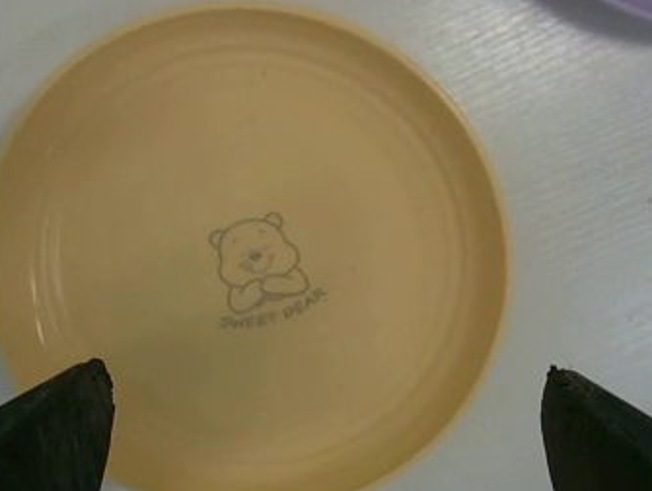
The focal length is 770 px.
Estimate the distance from the camera to the surface at (571, 47).
[A] 29.5 cm [B] 55.6 cm [C] 15.7 cm [D] 8.3 cm
=> A
Taking depth into account, what's the distance between the surface at (353, 435) and the surface at (555, 254)?
[A] 5.5 cm [B] 11.3 cm
=> B
Estimate the true distance between the surface at (267, 246) and the surface at (12, 170).
[A] 3.3 cm [B] 5.7 cm [C] 1.9 cm [D] 9.7 cm
=> D
Estimate the real-world distance between the surface at (292, 84) and the surface at (571, 47).
[A] 6.1 cm [B] 19.5 cm [C] 10.9 cm
=> C
Tell me how far into the scene the surface at (47, 215) sits, measured from the camera.
[A] 29.7 cm [B] 62.4 cm
=> A
Could you estimate how far the surface at (353, 435) is from the camera?
[A] 16.9 cm [B] 31.8 cm [C] 60.0 cm [D] 113.3 cm
=> B
